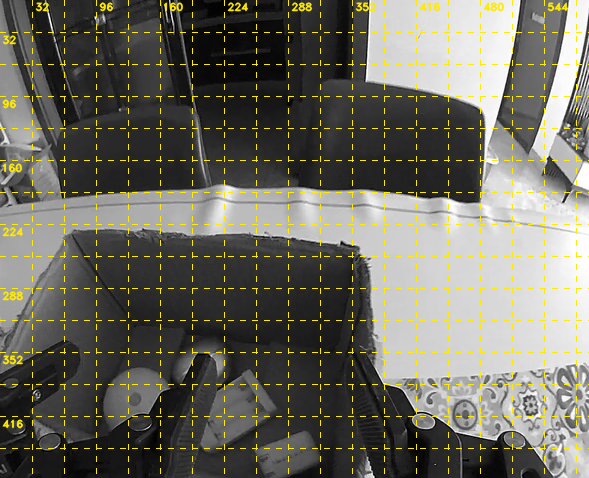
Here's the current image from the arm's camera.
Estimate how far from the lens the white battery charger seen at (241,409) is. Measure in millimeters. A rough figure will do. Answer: Along the camera's viewing axis, the white battery charger seen at (241,409) is 244 millimeters out.
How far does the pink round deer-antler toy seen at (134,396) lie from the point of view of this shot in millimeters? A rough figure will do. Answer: From where the picture was taken, the pink round deer-antler toy seen at (134,396) is about 225 millimeters away.
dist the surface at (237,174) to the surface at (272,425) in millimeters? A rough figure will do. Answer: The surface at (237,174) and the surface at (272,425) sit about 1690 millimeters from each other.
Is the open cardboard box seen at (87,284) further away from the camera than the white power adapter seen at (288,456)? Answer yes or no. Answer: Yes.
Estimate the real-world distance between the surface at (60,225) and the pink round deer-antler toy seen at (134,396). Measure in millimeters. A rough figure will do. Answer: The real-world distance between the surface at (60,225) and the pink round deer-antler toy seen at (134,396) is approximately 416 millimeters.
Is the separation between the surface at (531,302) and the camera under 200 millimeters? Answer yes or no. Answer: No.
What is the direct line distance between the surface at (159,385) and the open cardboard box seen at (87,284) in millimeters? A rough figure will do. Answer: The distance separating the surface at (159,385) and the open cardboard box seen at (87,284) is roughly 112 millimeters.
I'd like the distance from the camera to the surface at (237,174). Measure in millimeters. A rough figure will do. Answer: In camera coordinates, the surface at (237,174) has a depth of 1817 millimeters.
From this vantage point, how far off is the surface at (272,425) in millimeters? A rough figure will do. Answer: The camera depth at the surface at (272,425) is 245 millimeters.
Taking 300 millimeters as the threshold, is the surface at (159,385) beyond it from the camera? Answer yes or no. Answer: No.
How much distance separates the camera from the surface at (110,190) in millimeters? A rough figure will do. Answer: The surface at (110,190) is at a depth of 564 millimeters.
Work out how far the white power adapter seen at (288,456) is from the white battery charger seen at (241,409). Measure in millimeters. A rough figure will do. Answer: Taking depth into account, the white power adapter seen at (288,456) and the white battery charger seen at (241,409) are 68 millimeters apart.
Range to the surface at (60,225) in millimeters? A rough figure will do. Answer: Along the camera's viewing axis, the surface at (60,225) is 474 millimeters out.
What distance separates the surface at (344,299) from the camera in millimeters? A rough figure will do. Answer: From where the picture was taken, the surface at (344,299) is about 235 millimeters away.
